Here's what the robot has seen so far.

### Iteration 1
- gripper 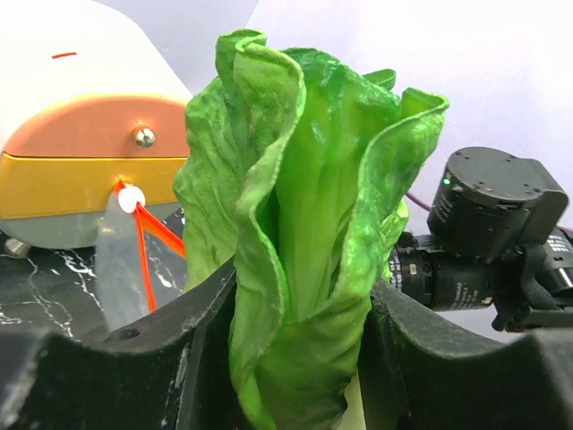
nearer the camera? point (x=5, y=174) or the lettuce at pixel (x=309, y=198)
the lettuce at pixel (x=309, y=198)
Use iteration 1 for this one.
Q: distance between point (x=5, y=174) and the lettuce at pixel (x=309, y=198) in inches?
14.3 inches
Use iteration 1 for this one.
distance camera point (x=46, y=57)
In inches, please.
14.1 inches

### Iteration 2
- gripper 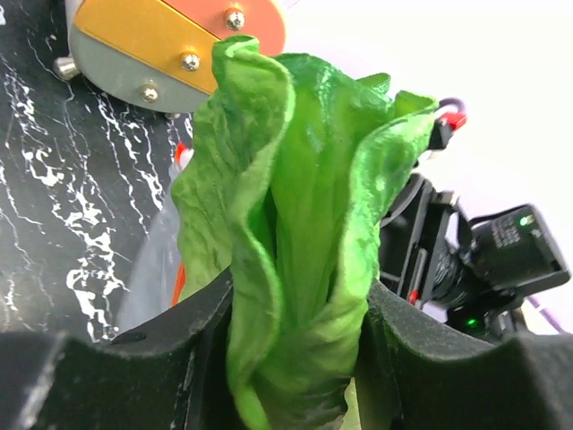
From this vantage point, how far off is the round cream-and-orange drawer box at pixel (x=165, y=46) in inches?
17.1 inches
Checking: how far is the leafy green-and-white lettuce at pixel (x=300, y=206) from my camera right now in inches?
3.2 inches
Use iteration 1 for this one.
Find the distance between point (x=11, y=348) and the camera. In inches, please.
1.5 inches
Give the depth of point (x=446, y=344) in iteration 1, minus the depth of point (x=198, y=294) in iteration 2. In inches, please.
-1.5 inches
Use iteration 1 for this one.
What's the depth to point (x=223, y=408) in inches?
4.2 inches
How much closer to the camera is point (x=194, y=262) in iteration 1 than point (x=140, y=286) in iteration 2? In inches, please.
12.3 inches
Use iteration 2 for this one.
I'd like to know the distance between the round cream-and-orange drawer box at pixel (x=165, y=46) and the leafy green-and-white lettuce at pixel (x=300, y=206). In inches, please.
16.6 inches
